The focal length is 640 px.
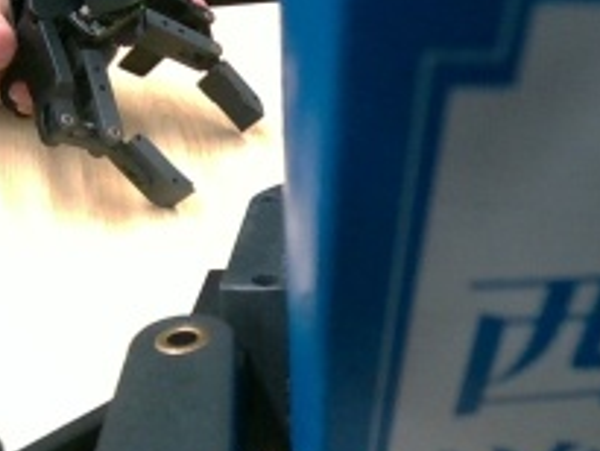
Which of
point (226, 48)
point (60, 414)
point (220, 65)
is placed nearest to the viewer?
point (60, 414)

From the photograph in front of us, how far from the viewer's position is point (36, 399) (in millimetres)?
246

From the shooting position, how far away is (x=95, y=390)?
0.25m

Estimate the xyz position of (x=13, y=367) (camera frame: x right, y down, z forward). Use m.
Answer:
(-0.110, 0.054, 0.257)

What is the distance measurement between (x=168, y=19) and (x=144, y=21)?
0.051 feet

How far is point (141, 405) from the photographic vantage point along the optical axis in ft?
0.22

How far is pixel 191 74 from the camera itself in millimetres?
444

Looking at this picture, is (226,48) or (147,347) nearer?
(147,347)

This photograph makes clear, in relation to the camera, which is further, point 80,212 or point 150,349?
point 80,212

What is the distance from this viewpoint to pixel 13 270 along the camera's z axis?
11.69 inches

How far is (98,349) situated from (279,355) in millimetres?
202

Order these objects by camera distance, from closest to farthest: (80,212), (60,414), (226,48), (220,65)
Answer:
(60,414), (80,212), (220,65), (226,48)

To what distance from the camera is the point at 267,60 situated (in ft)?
1.52

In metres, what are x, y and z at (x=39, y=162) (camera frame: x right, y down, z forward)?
(-0.143, -0.035, 0.361)

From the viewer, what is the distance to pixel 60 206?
33.2cm

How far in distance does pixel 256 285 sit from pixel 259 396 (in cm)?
1.4

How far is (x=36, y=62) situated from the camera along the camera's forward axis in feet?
1.00

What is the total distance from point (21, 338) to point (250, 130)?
182 mm

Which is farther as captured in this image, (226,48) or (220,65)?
(226,48)

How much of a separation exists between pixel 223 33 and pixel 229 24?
0.02m

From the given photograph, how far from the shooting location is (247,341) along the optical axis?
0.08m

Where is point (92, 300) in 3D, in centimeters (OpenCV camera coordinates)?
(-8.9, 3.2, 28.5)

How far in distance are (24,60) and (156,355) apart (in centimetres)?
28.2
